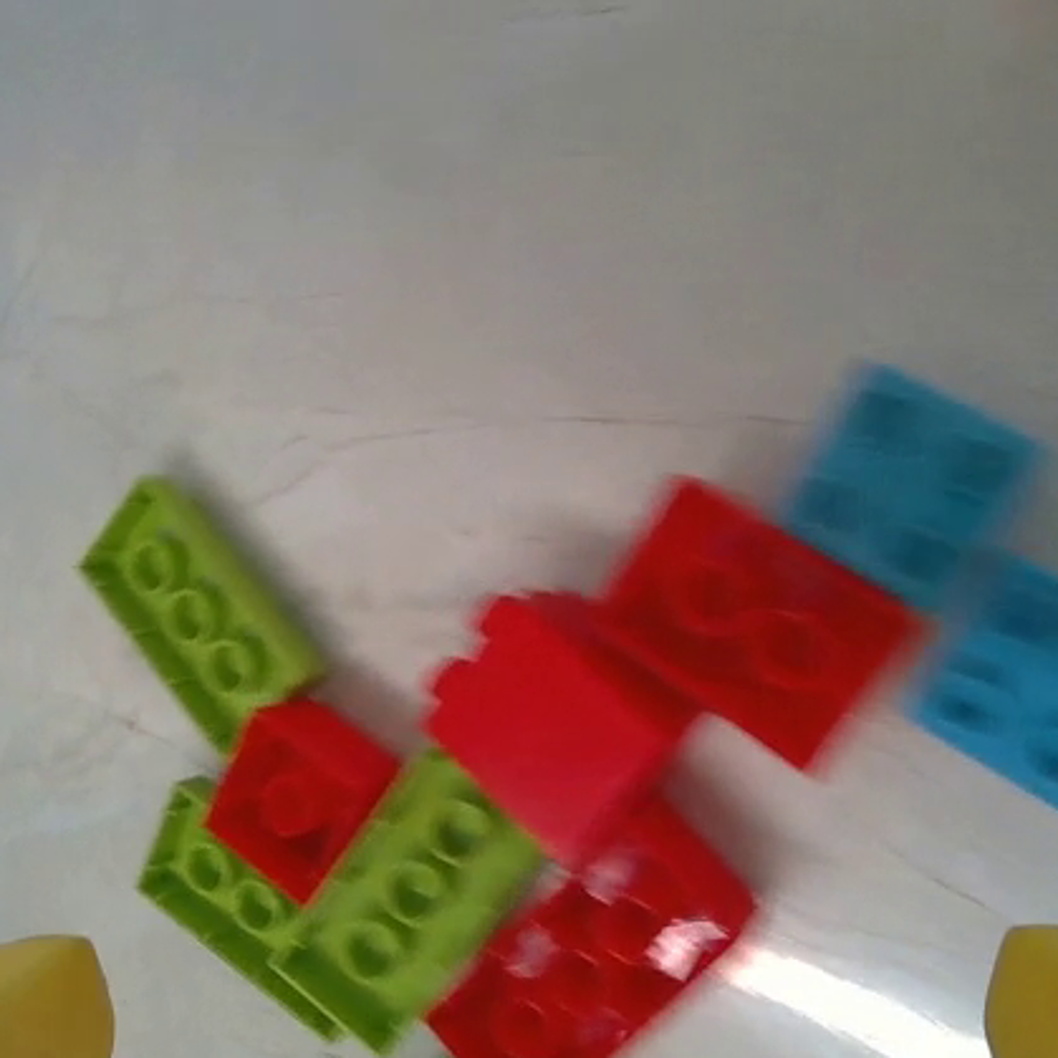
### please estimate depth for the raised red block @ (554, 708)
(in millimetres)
approximately 175mm

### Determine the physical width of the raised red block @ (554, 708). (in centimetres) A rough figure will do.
approximately 4cm

